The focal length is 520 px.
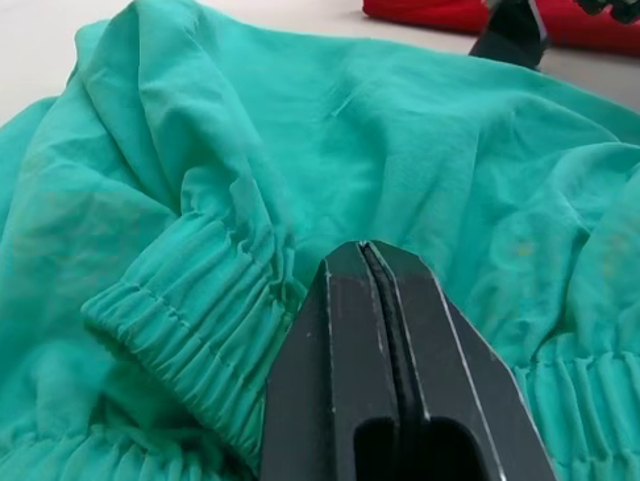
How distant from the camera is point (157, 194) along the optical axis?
0.105 m

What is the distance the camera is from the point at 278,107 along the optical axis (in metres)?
0.142

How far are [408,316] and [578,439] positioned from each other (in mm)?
31

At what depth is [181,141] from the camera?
0.106 metres

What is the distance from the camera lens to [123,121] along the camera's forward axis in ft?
0.374

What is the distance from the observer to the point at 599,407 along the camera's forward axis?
77 millimetres

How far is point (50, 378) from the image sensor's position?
0.266 feet

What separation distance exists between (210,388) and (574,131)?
0.384ft

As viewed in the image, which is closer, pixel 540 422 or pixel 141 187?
pixel 540 422

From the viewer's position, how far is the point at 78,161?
0.348ft

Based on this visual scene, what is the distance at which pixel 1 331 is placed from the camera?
0.276 ft

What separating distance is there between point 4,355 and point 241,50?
0.107m

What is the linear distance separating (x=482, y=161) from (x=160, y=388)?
8.8 centimetres

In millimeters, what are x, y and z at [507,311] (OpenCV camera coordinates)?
(33, 13, 94)

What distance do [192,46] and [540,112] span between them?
9.4cm

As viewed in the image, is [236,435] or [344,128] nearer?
[236,435]

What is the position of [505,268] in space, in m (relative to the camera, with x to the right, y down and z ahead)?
(0.035, 0.005, 0.101)

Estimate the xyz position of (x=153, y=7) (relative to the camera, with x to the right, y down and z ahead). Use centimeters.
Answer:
(-4.3, -6.0, 12.9)

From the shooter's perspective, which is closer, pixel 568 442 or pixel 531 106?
pixel 568 442

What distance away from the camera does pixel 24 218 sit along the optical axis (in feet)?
0.306
